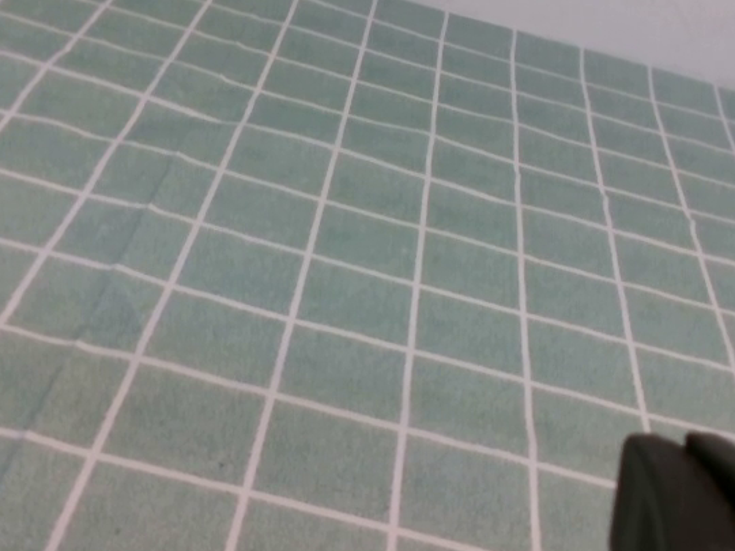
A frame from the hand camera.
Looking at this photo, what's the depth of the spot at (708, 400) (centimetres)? 37.8
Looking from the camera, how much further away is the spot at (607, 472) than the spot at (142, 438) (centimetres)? 4.5
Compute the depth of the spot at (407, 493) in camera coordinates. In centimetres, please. 30.4
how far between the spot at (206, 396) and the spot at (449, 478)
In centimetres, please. 9.7
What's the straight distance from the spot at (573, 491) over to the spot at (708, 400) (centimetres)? 9.5
